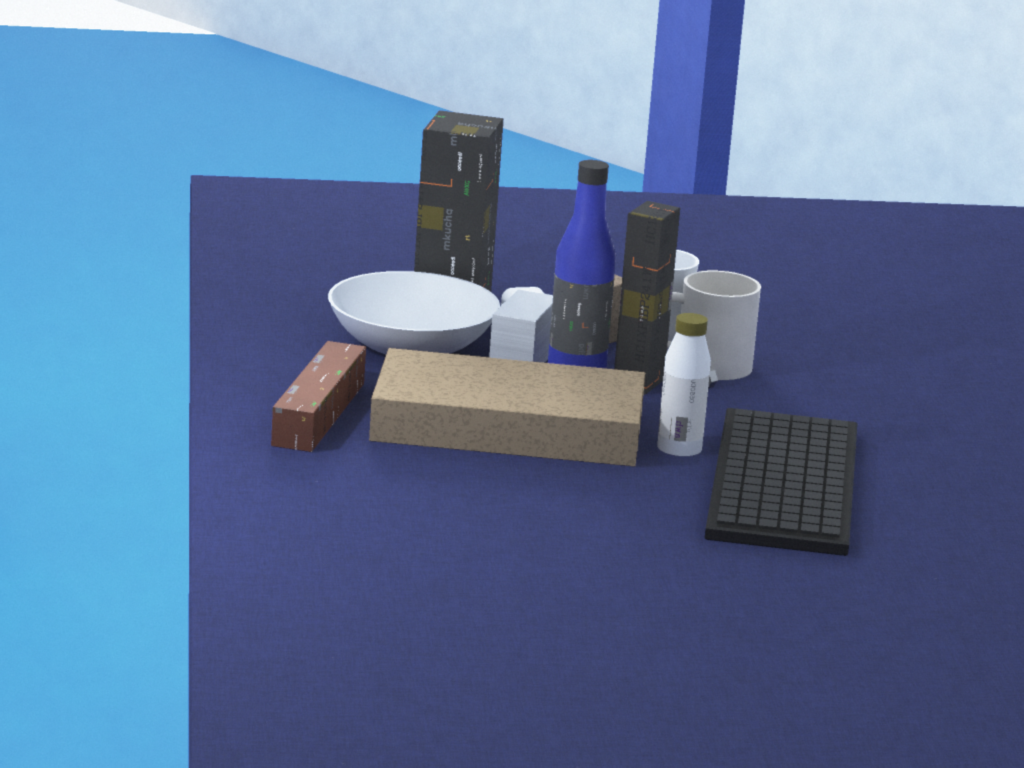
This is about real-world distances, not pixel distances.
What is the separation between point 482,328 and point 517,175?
11.701ft

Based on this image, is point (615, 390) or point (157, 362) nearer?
point (615, 390)

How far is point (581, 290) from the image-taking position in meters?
3.128

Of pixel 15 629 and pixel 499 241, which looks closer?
pixel 499 241

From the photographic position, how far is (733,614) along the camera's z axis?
8.874 feet

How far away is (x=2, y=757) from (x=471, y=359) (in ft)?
4.473

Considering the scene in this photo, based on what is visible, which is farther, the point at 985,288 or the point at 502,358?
the point at 985,288

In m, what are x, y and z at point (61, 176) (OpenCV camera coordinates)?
(-0.934, -0.430, 6.521)

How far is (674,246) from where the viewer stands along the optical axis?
3156 mm

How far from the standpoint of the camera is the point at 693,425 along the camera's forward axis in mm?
3020

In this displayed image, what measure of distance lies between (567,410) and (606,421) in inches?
1.62

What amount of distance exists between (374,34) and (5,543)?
271.0 cm

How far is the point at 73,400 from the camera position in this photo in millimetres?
5381

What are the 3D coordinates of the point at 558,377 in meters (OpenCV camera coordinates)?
(0.045, -0.006, 3.077)

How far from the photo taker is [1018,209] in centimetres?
384.2

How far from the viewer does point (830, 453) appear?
9.899ft

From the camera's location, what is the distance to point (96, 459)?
5.150 metres
